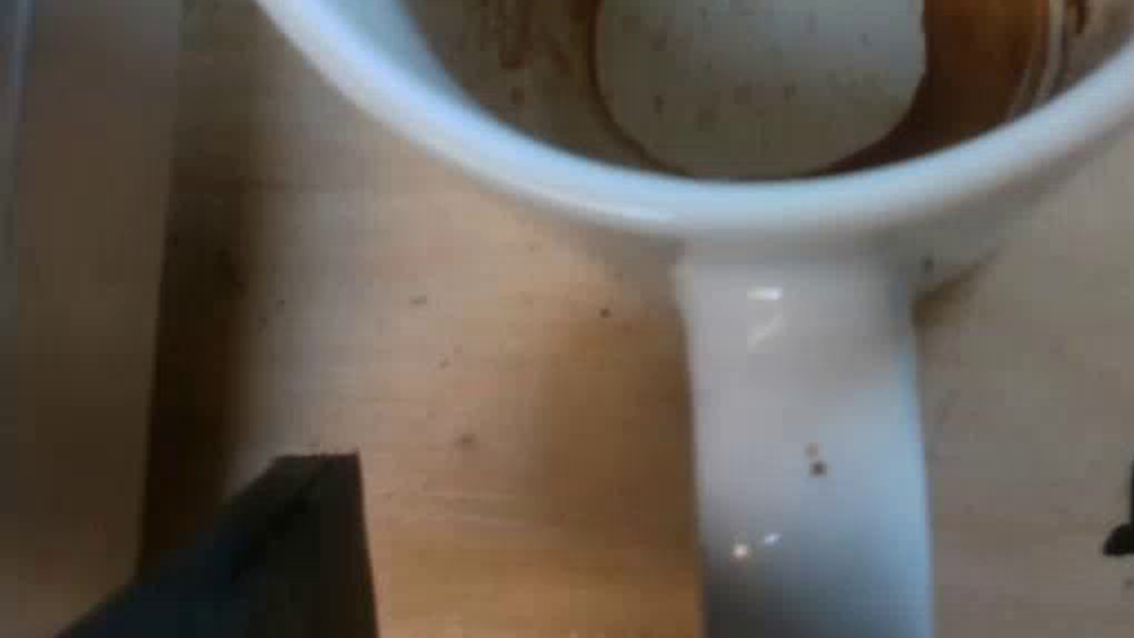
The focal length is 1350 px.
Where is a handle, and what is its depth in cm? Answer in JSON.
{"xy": [817, 592], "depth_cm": 9.5}
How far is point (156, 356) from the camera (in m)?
0.180
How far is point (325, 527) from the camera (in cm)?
9.7
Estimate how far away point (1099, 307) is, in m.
0.177
